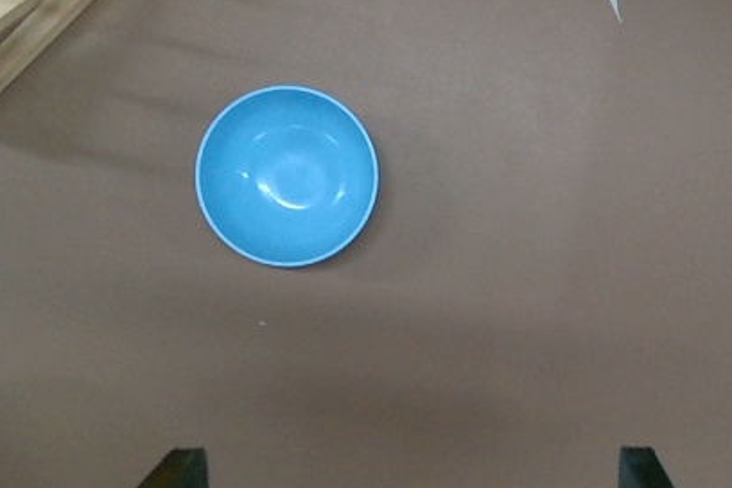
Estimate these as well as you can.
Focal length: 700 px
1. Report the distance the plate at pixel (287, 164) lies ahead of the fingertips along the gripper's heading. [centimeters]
39.1 centimeters
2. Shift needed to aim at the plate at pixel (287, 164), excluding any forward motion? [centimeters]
left by 12.6 centimeters, up by 5.7 centimeters
